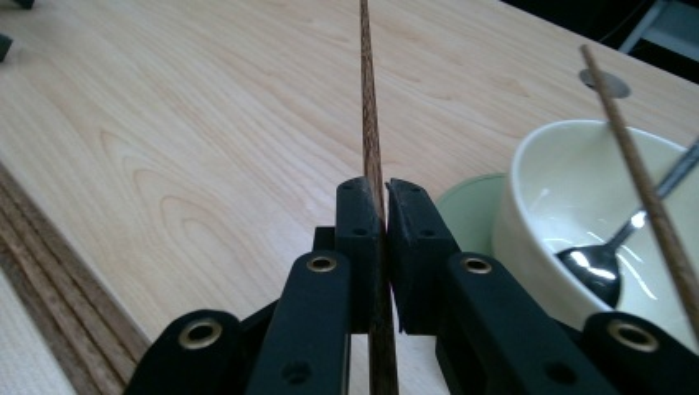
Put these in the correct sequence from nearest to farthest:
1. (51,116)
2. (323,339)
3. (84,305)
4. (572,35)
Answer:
1. (323,339)
2. (84,305)
3. (51,116)
4. (572,35)

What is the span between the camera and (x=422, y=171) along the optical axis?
0.246m

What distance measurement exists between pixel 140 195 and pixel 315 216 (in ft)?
0.338

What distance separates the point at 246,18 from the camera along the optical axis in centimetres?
35.3

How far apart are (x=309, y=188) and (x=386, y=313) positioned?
14.7cm

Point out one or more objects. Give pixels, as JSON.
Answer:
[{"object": "chopstick", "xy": [368, 106]}]

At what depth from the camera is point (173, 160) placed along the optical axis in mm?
228

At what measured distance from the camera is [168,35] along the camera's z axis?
1.049ft

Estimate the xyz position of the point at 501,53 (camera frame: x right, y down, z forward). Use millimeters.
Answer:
(158, -148, 367)

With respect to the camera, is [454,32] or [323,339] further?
[454,32]

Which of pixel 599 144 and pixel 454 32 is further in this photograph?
pixel 454 32

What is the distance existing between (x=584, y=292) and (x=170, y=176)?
0.714 ft

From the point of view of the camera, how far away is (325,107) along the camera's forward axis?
27.8 cm

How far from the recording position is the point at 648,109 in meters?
0.330

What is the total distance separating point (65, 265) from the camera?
176 millimetres

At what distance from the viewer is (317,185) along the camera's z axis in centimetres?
22.8

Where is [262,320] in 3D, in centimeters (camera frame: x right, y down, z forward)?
(-1.6, 2.3, 6.8)

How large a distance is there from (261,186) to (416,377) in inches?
5.39
